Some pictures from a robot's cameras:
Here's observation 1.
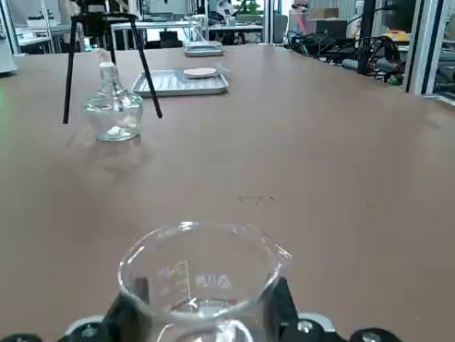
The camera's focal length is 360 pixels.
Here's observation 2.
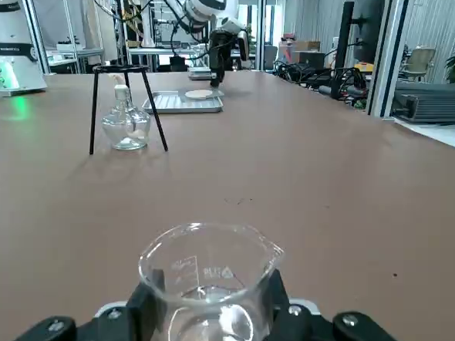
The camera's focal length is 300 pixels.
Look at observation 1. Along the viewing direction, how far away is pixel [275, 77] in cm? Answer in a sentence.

The image puts pixel [275, 77] at a depth of 87.2 cm.

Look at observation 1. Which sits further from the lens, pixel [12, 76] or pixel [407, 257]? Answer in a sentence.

Depth comparison of pixel [407, 257] and pixel [12, 76]: the farther is pixel [12, 76].

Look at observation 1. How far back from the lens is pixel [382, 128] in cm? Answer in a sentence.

The distance between the lens and pixel [382, 128] is 49.8 cm.

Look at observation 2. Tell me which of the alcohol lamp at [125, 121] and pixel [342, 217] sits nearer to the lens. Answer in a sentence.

Comparing how far the alcohol lamp at [125, 121] and pixel [342, 217] are from the camera, the nearer is pixel [342, 217].

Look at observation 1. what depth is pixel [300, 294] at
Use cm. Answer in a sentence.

Pixel [300, 294] lies at roughly 21.3 cm from the camera.

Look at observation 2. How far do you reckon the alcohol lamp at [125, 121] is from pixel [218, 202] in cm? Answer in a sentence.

The distance separating the alcohol lamp at [125, 121] and pixel [218, 202] is roughly 23.1 cm.

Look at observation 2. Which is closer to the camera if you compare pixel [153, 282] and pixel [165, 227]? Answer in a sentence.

For pixel [153, 282] versus pixel [165, 227], closer to the camera is pixel [153, 282].

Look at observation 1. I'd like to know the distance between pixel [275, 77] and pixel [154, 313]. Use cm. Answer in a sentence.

Pixel [275, 77] and pixel [154, 313] are 81.0 cm apart.

